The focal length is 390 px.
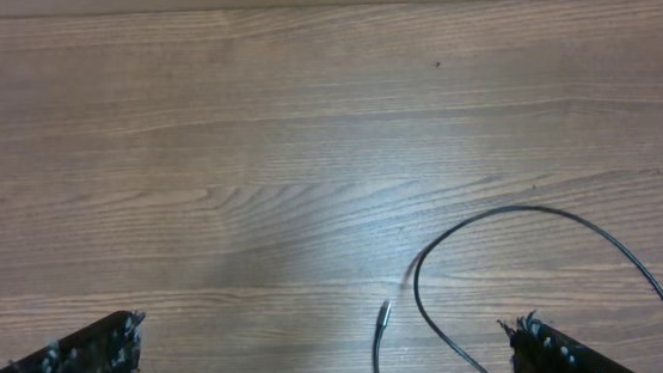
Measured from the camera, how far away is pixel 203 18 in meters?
0.54

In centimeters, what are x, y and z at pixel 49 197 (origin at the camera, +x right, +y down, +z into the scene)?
(-35.5, 1.4, 48.5)

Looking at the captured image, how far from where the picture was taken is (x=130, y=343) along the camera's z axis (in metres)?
0.09

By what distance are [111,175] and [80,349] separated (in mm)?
482

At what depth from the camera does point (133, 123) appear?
509 millimetres

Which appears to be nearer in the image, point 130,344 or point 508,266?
point 130,344

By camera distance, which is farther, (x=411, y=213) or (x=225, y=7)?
(x=225, y=7)

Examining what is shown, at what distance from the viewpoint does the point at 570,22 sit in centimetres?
55.2

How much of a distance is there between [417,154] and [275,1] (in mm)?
288

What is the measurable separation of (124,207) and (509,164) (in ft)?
1.62

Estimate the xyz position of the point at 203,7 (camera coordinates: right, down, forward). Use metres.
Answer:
(-0.178, -0.248, 0.546)

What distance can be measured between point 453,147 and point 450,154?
10 mm

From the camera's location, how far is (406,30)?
0.55m

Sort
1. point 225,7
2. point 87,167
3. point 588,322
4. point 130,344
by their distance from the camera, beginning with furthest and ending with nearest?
point 225,7 → point 87,167 → point 588,322 → point 130,344

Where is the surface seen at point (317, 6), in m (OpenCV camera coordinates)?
(-0.020, -0.252, 0.551)

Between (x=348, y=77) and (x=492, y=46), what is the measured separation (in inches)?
8.16

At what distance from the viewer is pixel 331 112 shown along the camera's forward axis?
516 mm

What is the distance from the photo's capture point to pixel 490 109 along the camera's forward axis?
1.708 ft

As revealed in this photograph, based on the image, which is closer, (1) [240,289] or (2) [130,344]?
(2) [130,344]

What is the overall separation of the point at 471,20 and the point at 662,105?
0.28 metres

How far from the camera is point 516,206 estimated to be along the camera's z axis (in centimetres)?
49.1

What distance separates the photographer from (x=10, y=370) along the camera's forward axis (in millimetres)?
63

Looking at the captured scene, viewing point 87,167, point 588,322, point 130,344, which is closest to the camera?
point 130,344
